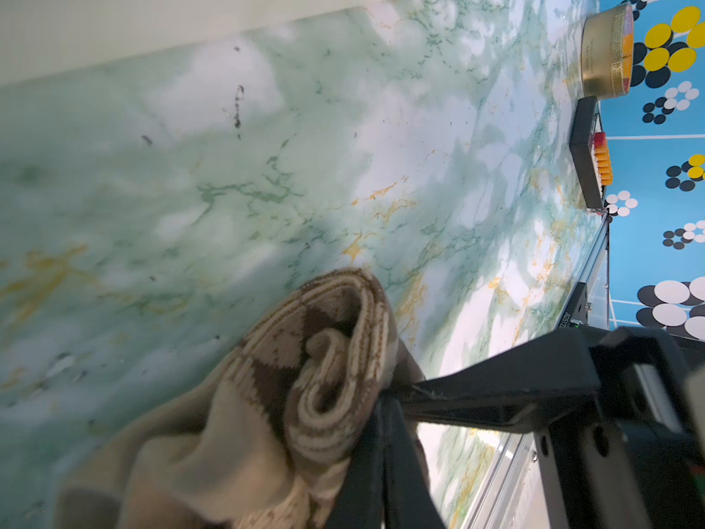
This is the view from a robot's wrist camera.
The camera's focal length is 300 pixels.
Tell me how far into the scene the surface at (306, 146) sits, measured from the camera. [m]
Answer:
0.107 metres
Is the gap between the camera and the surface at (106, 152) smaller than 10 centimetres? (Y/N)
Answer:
Y
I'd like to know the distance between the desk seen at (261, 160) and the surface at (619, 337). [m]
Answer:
0.131 metres
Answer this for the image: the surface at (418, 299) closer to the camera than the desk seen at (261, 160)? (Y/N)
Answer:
N
